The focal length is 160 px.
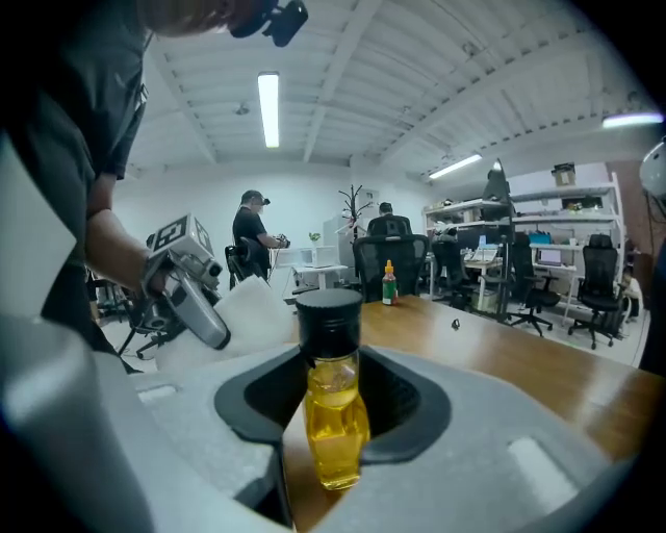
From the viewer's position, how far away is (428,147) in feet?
7.60

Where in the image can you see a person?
(252, 240)

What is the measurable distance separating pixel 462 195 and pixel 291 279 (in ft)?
14.54

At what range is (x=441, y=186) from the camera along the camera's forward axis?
344.7 centimetres

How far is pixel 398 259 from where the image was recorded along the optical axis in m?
1.02

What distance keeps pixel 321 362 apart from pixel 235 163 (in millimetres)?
3511

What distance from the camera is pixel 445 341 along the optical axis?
32.6 centimetres

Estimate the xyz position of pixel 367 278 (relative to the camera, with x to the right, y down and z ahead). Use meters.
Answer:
(0.242, 0.082, 1.118)

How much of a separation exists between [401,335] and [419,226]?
153.09 inches

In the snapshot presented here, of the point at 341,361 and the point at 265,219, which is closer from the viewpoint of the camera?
the point at 341,361

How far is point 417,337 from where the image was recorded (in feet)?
1.21

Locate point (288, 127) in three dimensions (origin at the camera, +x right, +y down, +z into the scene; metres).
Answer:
(-0.697, -2.141, 1.901)

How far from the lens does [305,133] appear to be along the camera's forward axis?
209.4cm

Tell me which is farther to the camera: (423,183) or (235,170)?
(423,183)

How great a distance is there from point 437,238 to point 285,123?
2800 mm

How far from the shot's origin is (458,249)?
71.62 inches

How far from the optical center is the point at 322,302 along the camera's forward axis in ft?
0.27

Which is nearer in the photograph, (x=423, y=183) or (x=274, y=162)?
(x=274, y=162)
